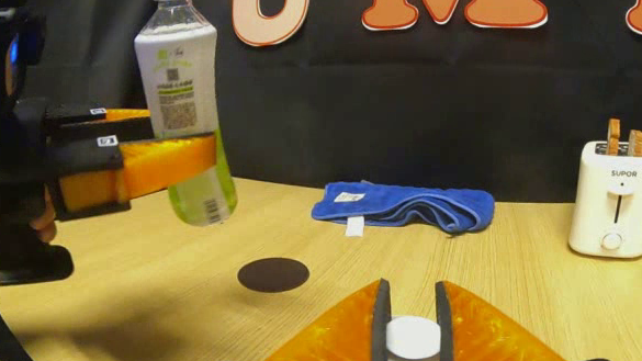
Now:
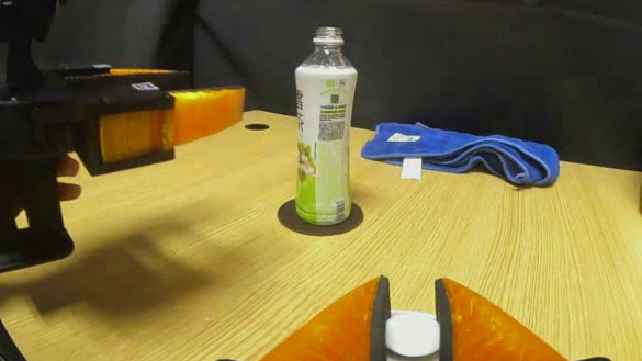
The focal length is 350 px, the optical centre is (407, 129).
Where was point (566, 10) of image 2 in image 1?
[485, 63]
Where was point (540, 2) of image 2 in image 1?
[460, 59]
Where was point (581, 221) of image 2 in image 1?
[508, 262]
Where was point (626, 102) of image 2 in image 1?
[552, 142]
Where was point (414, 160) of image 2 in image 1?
[357, 218]
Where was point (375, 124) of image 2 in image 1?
[324, 184]
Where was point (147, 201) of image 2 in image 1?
[129, 269]
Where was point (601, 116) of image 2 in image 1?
[530, 158]
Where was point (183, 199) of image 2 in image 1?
[159, 265]
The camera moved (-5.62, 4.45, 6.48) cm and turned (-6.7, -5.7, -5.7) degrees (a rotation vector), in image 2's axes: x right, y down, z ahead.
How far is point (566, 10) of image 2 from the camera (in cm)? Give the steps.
In image 1: (485, 63)
Lens distortion: too large to triangulate
Depth ≈ 55.8 cm
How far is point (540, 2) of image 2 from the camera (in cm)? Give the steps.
In image 1: (460, 59)
Lens distortion: too large to triangulate
Depth ≈ 57.5 cm
